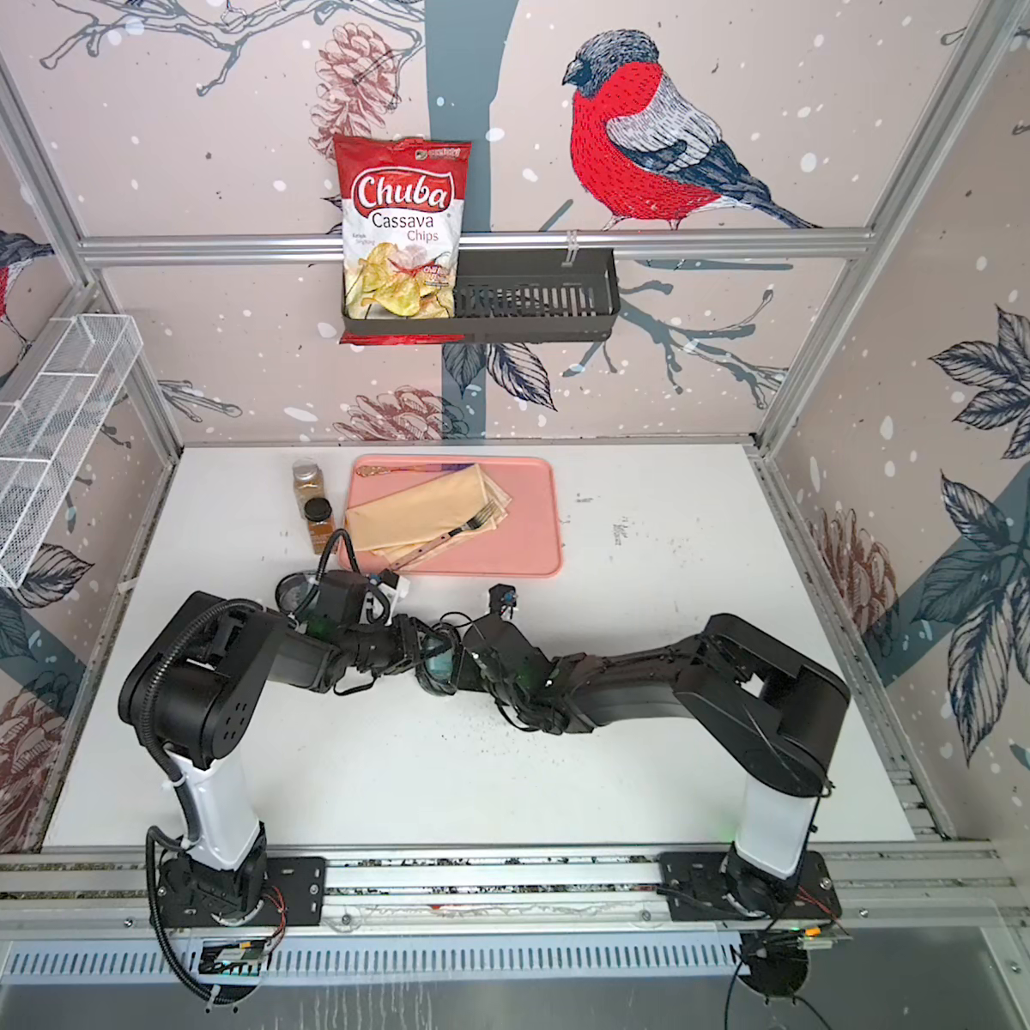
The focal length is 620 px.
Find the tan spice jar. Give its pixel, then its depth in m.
(307, 479), 1.046 m
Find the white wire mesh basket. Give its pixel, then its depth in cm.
(79, 364), 91.0 cm
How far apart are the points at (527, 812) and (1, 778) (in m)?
0.678
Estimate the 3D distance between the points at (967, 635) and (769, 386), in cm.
54.4
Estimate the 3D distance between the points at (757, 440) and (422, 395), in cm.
67.8
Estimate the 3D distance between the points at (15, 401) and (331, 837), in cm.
68.1
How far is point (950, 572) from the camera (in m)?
0.821
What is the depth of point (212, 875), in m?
0.635
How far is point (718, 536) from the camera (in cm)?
108.4
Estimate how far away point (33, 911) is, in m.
0.742
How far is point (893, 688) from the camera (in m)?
0.945
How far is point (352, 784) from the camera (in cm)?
83.5
